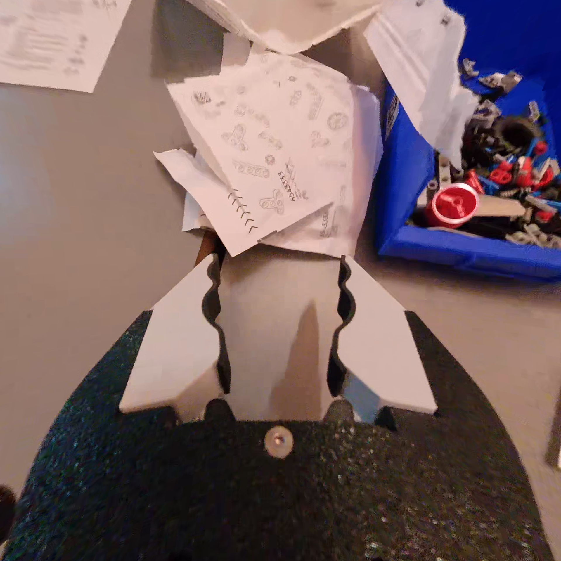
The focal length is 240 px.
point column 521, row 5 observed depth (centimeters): 23.7
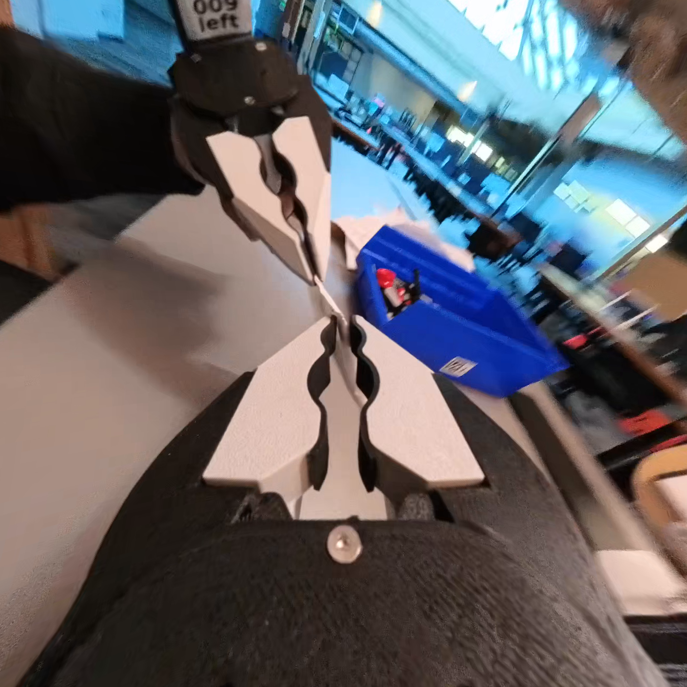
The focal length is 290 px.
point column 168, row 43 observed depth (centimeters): 403.2
